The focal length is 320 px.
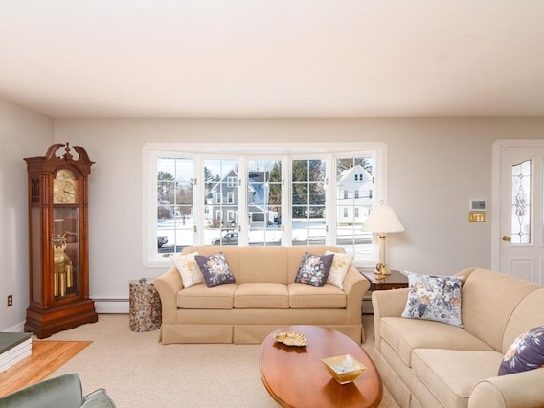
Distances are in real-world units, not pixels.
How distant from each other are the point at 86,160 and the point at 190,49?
227 centimetres

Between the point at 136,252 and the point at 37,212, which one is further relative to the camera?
the point at 136,252

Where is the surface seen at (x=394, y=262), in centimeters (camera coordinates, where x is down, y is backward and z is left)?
(77, -414, -159)

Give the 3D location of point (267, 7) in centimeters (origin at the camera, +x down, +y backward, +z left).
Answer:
(-111, -178, 3)

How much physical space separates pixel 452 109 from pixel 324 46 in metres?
2.35

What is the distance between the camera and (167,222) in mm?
4302

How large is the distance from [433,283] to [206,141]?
3.06 meters

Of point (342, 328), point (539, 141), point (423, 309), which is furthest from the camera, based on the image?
point (539, 141)

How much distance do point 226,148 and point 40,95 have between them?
206 centimetres

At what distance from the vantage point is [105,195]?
4.10 m

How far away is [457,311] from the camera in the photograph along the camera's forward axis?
8.18ft

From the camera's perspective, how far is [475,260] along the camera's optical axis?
4117 mm

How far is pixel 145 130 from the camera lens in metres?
4.13

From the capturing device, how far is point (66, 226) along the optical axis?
3627 mm

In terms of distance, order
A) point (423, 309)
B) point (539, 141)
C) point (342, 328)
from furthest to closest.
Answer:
1. point (539, 141)
2. point (342, 328)
3. point (423, 309)

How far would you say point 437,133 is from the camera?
13.6ft

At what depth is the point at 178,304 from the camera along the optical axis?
10.3 feet

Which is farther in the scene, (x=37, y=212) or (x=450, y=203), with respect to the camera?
(x=450, y=203)

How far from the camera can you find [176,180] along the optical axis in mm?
4316

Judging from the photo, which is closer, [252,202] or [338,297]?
[338,297]

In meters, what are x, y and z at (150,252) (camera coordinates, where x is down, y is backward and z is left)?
(0.64, -4.17, 1.61)

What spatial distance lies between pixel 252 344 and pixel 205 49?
8.82 ft

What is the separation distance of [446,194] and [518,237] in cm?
107
